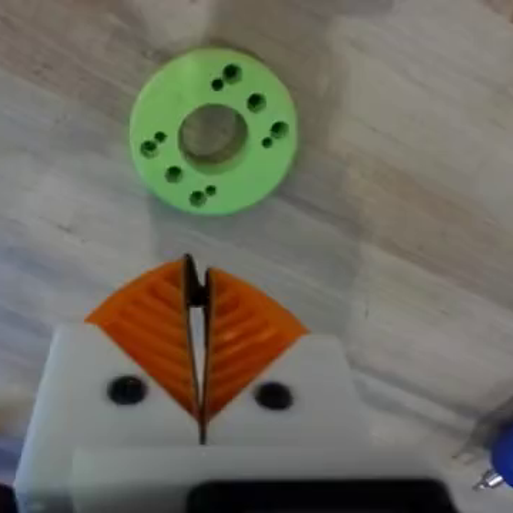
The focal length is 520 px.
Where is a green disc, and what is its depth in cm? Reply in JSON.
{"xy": [213, 77], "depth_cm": 25.5}
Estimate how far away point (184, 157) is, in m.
0.275
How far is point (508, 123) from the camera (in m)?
0.291
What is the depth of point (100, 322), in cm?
17.0
